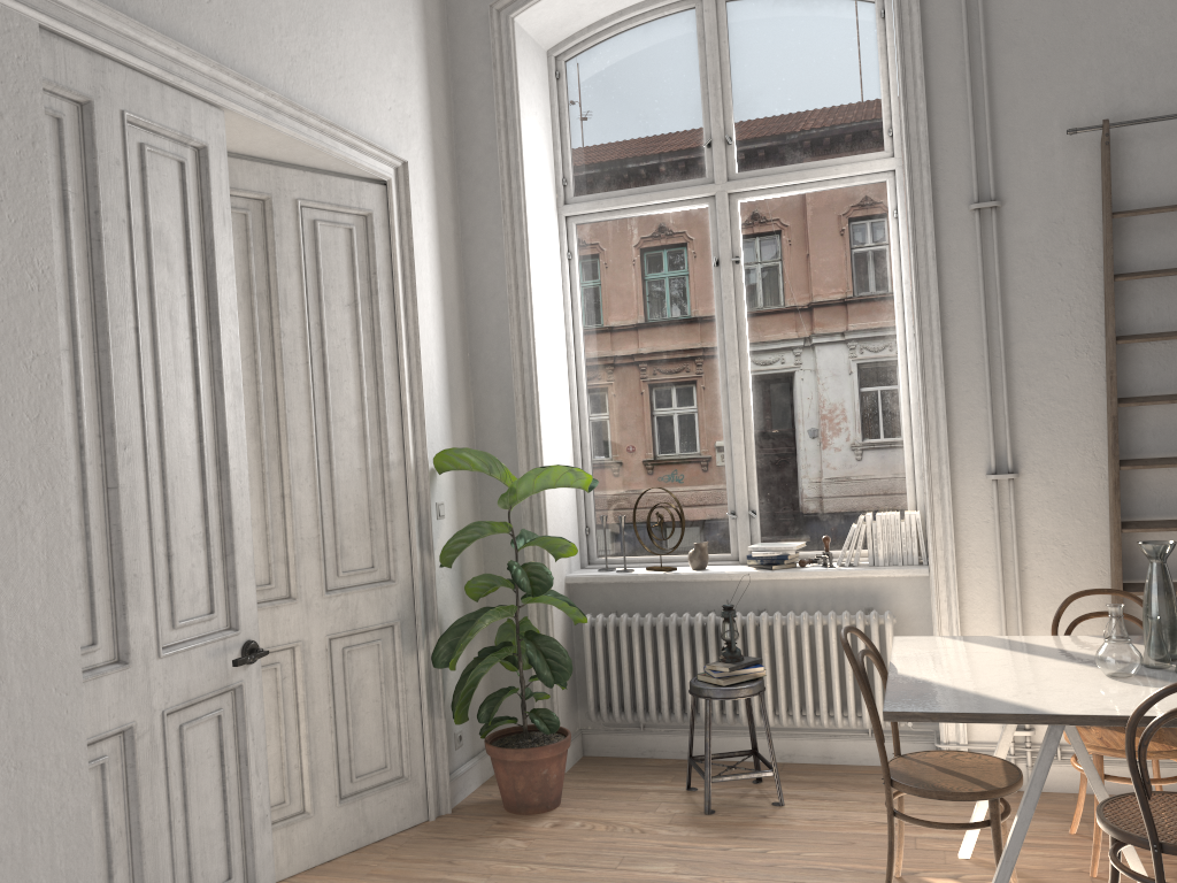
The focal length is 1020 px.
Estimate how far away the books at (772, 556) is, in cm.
503.7
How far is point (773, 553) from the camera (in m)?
5.01
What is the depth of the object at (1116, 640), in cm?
316.4
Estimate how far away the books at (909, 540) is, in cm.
487.0
